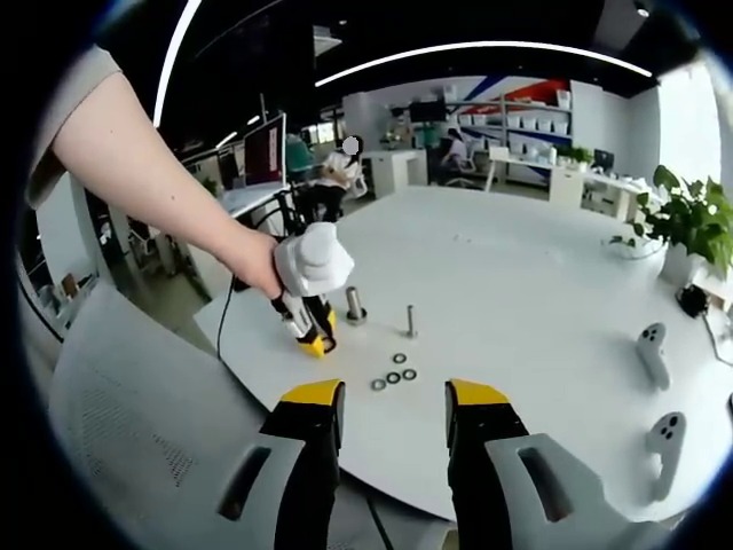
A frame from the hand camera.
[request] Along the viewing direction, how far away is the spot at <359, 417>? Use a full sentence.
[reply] The z-distance from the camera to the spot at <359, 417> is 25.4 cm.
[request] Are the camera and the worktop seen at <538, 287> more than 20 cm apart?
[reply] Yep
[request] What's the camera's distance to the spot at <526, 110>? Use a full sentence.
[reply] Judging by eye, the spot at <526, 110> is 355.7 cm from the camera.
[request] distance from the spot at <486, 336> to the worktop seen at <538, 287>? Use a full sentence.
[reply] The real-world distance between the spot at <486, 336> and the worktop seen at <538, 287> is approximately 18.3 cm.
